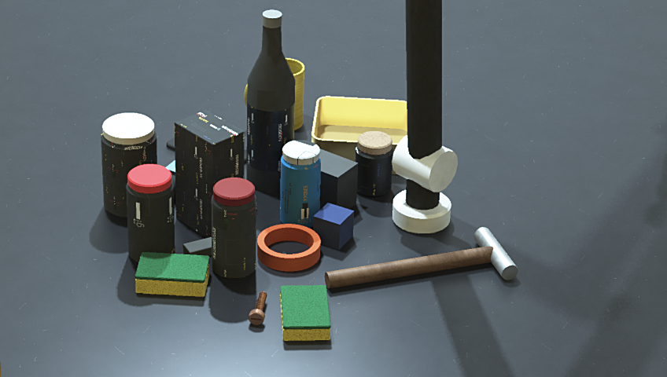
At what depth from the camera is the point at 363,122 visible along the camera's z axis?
9.968 feet

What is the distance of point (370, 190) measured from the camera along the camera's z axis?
283.4 centimetres

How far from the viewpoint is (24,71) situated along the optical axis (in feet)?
10.458

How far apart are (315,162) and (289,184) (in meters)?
0.054

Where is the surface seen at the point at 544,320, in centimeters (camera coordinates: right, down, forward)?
(30.7, 19.2, 256.7)

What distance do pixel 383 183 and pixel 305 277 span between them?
0.266 metres

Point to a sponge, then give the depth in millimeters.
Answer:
(172,274), 2583 millimeters

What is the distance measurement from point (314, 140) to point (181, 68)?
42.5cm

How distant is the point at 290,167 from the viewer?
269.7 centimetres

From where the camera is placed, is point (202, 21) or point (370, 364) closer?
point (370, 364)

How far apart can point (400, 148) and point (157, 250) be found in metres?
0.408

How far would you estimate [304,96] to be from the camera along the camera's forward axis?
313.8 cm

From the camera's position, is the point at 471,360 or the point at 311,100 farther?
the point at 311,100

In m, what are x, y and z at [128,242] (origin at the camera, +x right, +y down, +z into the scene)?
(-0.309, 0.081, 2.659)

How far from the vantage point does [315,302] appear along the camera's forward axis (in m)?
2.541

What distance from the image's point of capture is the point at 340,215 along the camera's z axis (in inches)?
106.67

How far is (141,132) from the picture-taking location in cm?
270.7

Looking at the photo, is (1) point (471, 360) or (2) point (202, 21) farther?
(2) point (202, 21)
